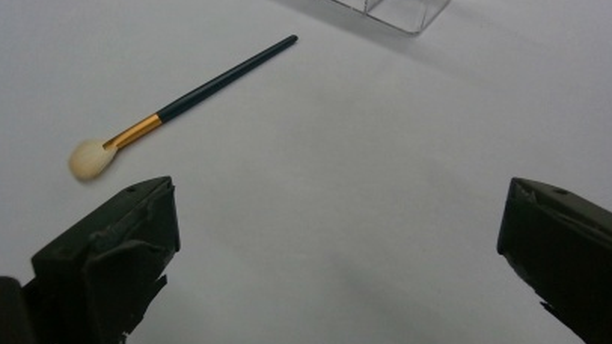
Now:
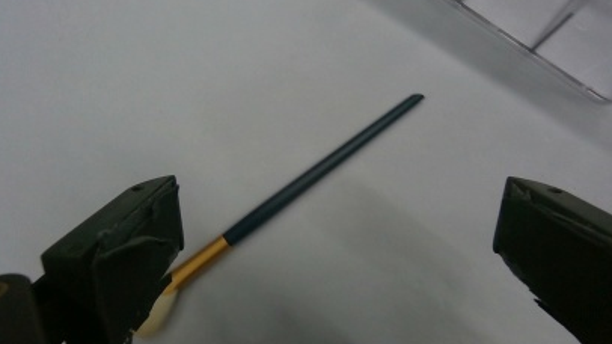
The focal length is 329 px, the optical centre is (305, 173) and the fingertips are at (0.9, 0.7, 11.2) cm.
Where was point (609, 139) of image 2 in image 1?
[416, 53]
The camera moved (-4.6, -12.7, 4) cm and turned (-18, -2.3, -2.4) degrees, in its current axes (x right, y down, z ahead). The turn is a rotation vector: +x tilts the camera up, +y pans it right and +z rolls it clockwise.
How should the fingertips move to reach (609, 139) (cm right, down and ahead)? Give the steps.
In image 1: (416, 53)
Lens distortion: small
Without the rotation = (416, 53) rotated by (18, 2.3, 2.4) degrees = (463, -81)
Parallax in y = -81 - 139 = -220 px
Pixels from centre = -81 - 173 = -254 px
Depth = (focal length * move down - pixels from centre * move ahead) / parallax = (329 * (-12.7) - (-254) * 4) / (-220) = (-4178.3 - (-1016)) / (-220) = -3162.3 / (-220) = 14.4 cm
Right of the camera: about 13.5 cm
Down from the camera: about -1.5 cm
From the fingertips = (right, down, depth) - fingertips = (13.5, -1.5, 14.4) - (0.9, 0.7, 11.2) = (12.6, -2.2, 3.2) cm
Between the fingers? no
